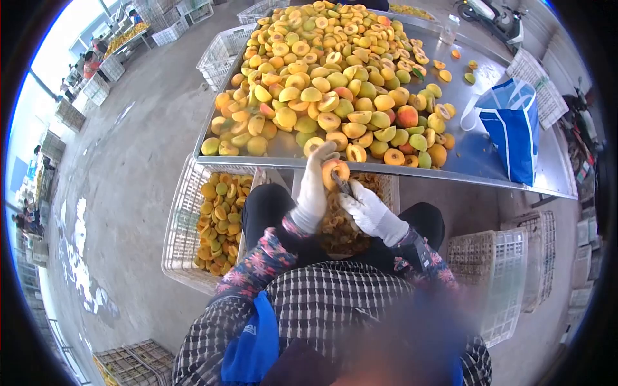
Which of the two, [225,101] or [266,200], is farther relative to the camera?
[225,101]

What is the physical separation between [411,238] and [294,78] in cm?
49.8

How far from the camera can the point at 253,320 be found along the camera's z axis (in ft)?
0.74

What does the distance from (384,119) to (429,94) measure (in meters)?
0.28

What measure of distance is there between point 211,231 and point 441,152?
0.92 m

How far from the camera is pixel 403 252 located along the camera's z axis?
0.29 meters

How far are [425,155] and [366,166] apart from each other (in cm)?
18.1

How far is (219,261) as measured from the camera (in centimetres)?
81.6

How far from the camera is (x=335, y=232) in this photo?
0.62 meters

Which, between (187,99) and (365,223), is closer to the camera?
(365,223)

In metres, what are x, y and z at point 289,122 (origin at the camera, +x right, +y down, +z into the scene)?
(-0.052, -0.180, 0.510)

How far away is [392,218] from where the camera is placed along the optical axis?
0.33m

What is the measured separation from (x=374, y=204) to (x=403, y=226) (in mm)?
70

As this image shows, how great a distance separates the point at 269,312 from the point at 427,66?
3.383 feet

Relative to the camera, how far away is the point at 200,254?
0.79 metres

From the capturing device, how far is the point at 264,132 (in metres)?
0.55

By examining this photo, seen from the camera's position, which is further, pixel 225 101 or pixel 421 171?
pixel 225 101

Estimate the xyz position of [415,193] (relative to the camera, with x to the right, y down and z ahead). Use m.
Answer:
(0.511, 0.019, 0.849)

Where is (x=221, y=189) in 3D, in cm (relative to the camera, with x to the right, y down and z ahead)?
(-38.9, -0.1, 82.6)

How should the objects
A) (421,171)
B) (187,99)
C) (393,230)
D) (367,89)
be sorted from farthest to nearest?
1. (187,99)
2. (367,89)
3. (421,171)
4. (393,230)

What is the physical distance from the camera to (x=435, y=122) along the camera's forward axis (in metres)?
0.47

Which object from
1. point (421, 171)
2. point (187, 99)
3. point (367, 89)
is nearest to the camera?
point (421, 171)

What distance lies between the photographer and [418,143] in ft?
1.51
